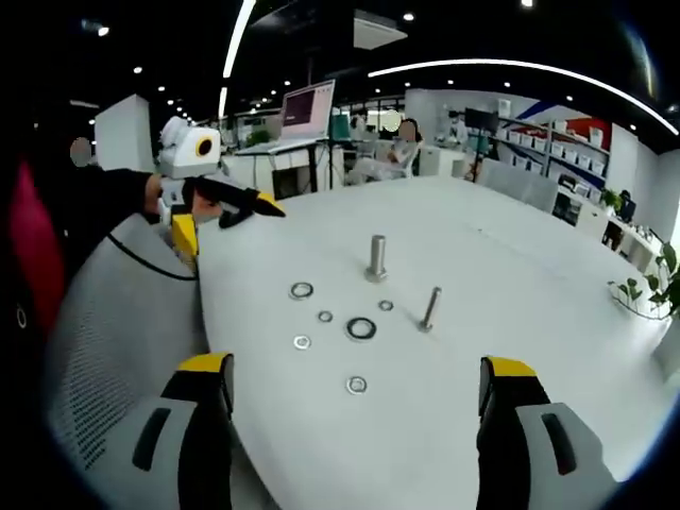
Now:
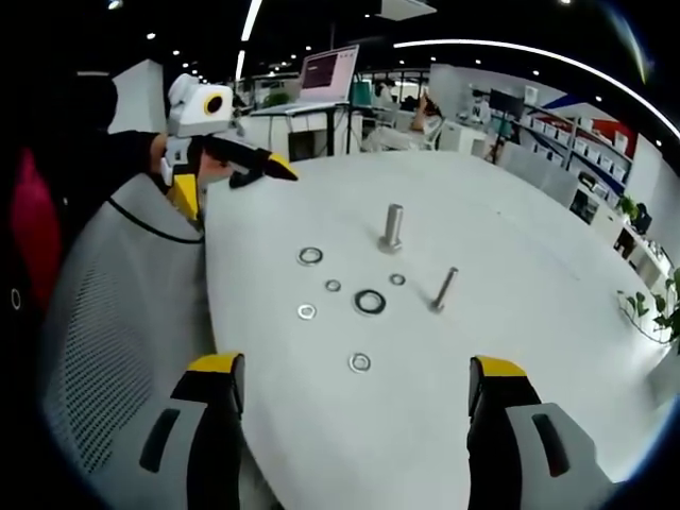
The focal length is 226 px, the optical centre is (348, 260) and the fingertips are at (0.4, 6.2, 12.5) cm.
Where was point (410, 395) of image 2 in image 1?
[407, 412]
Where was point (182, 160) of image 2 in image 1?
[178, 201]
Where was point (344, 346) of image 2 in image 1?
[340, 371]
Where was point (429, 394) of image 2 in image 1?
[426, 409]
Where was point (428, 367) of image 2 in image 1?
[422, 383]
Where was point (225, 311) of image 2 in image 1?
[223, 344]
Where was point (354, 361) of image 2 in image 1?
[351, 384]
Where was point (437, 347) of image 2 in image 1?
[429, 365]
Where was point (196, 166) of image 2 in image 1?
[189, 206]
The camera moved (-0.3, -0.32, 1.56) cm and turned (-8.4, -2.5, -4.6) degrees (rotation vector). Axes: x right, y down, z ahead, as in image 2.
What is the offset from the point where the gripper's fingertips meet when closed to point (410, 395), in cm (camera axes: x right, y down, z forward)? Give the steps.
Match in image 1: (407, 412)
Lens distortion: too large to triangulate
Estimated depth ≈ 16.3 cm
Right of the camera ≈ 5.3 cm
Down from the camera ≈ 11.6 cm
From the fingertips = (right, down, depth) - fingertips = (5.3, 11.6, 16.3) - (0.4, 6.2, 12.5) = (4.9, 5.4, 3.8) cm
Between the fingers? no
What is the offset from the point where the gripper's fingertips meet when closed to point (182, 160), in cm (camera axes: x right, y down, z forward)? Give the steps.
Match in image 1: (178, 201)
Lens distortion: too large to triangulate
Estimated depth ≈ 18.1 cm
Right of the camera ≈ -18.4 cm
Down from the camera ≈ -11.0 cm
From the fingertips = (right, down, depth) - fingertips = (-18.4, -11.0, 18.1) - (0.4, 6.2, 12.5) = (-18.8, -17.2, 5.6) cm
Between the fingers? no
